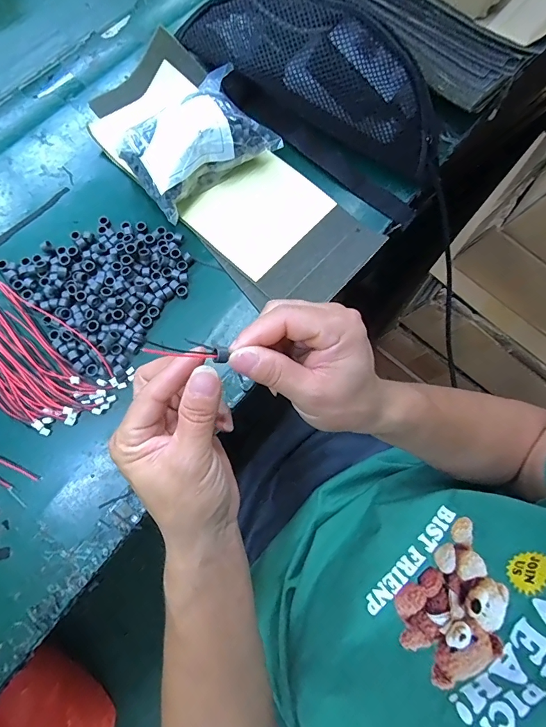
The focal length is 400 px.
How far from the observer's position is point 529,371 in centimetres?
58.7

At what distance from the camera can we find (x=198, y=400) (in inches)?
8.83

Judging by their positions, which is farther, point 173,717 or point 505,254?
point 505,254

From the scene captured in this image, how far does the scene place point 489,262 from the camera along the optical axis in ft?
1.832

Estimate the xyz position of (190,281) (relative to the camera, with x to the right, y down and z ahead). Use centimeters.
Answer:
(-7.9, -7.9, 36.7)

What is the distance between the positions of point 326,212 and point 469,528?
29.3cm

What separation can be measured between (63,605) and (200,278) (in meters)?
0.281

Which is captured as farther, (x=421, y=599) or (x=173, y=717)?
(x=421, y=599)

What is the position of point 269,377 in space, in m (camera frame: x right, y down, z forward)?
(-0.003, 0.008, 0.237)

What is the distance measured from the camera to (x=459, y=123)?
422mm

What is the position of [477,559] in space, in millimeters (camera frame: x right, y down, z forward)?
(131, 126, 278)

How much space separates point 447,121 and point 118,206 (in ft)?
1.182

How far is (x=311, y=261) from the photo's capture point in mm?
377

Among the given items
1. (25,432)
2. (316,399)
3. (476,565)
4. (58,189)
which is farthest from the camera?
(58,189)

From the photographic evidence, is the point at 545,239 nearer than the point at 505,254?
Yes

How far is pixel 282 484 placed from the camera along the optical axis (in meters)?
0.465

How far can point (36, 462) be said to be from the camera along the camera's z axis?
1.050ft

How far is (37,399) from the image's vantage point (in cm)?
32.5

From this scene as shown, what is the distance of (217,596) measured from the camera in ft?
0.843

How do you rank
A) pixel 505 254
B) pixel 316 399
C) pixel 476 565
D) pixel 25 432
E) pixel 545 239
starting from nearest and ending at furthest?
pixel 316 399, pixel 476 565, pixel 25 432, pixel 545 239, pixel 505 254

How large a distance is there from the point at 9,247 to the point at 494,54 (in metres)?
0.491

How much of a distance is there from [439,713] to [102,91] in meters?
0.568

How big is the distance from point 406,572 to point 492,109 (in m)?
0.500
